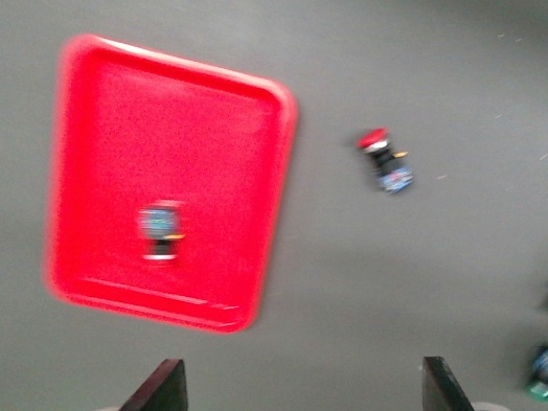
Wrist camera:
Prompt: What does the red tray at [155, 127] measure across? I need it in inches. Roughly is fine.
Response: 12in

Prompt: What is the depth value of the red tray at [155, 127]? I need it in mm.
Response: 504mm

